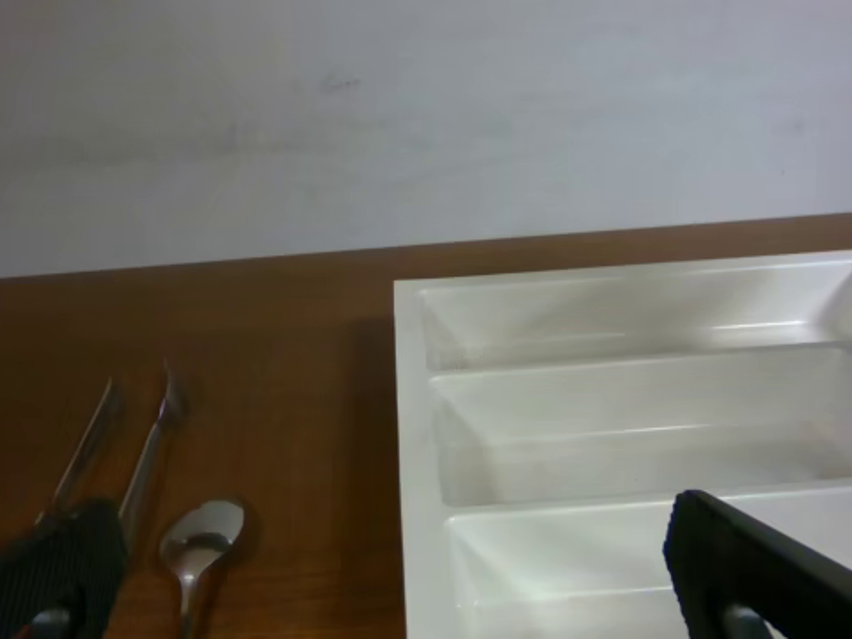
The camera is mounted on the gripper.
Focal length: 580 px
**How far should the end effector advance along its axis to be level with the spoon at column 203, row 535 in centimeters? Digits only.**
15.3

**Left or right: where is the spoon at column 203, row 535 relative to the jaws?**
left

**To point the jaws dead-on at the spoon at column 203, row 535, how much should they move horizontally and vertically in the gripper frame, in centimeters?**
left: 10.4 / down: 16.4

